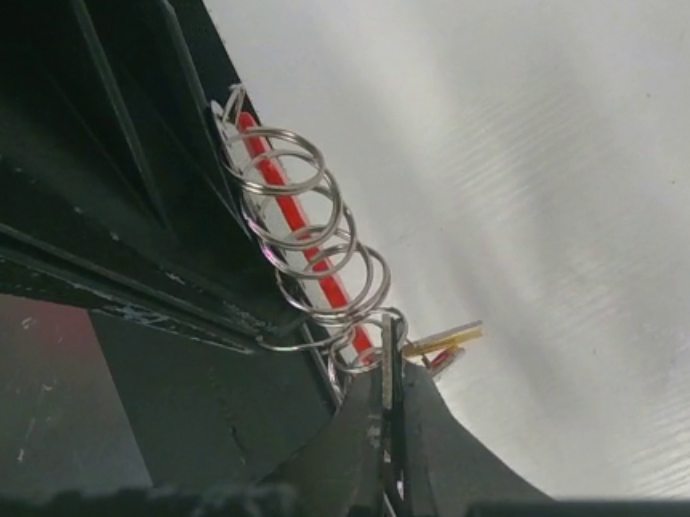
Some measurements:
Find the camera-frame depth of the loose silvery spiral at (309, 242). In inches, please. 5.7 inches
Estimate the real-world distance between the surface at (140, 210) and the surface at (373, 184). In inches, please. 9.2 inches
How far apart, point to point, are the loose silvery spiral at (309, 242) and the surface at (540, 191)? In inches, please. 7.8 inches
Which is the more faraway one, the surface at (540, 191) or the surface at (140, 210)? The surface at (540, 191)
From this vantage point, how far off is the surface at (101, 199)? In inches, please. 4.5 inches
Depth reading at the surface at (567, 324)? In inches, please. 11.6 inches
